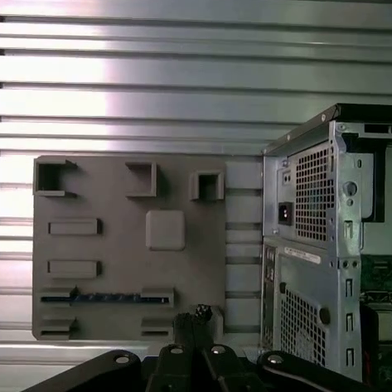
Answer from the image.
Compute the norm of the vector from the spot at column 332, row 236 to the tray seen at column 122, row 270.
A straight line from the spot at column 332, row 236 to the tray seen at column 122, row 270 would be 23.0 cm long.

Give me the depth of the ribbed metal table seen at column 156, row 79.
Relative to the camera, the ribbed metal table seen at column 156, row 79 sits at a depth of 38.3 cm.

Tell me the distance between the spot at column 153, row 8 and the ribbed metal table seen at column 156, row 79.
Going straight from the spot at column 153, row 8 to the ribbed metal table seen at column 156, row 79 covers 8.6 cm.

distance camera the tray seen at column 122, row 270
In camera coordinates, the tray seen at column 122, row 270 has a depth of 36.4 cm.

I'm wondering how far the spot at column 74, row 133 is from the spot at column 273, row 225.
From the spot at column 273, row 225 to the spot at column 74, row 133 it is 25.2 cm.

i need the depth for the spot at column 273, row 225
The z-distance from the camera to the spot at column 273, row 225 is 37.6 cm.

